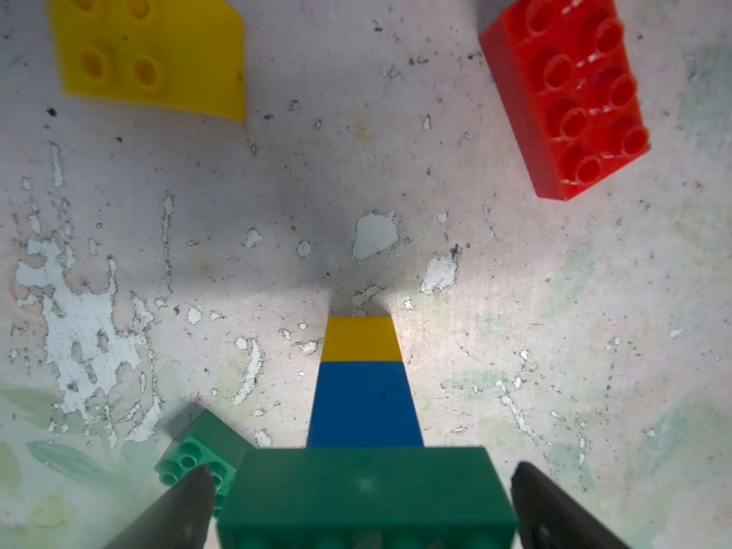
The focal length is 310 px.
the bench seen at (597, 332) / the spot at (195, 19) distance	209 mm.
nearest pick (the bench seen at (597, 332), the spot at (194, 106))	The spot at (194, 106).
range to the spot at (512, 310)	152 mm.
nearest to cam (the spot at (271, 404)|the spot at (496, 483))	The spot at (496, 483).
camera range to the spot at (427, 164)	132 mm.
camera range to the spot at (212, 175)	131 mm.
